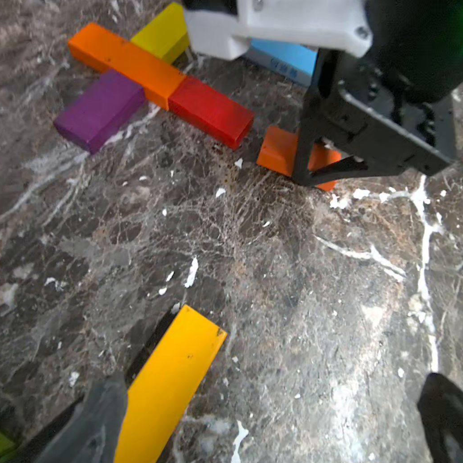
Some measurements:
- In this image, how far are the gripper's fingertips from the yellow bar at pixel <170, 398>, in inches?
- 3 inches
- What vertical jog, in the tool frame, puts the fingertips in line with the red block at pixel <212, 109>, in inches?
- up: 2 inches
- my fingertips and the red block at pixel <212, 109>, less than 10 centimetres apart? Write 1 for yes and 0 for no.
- 0
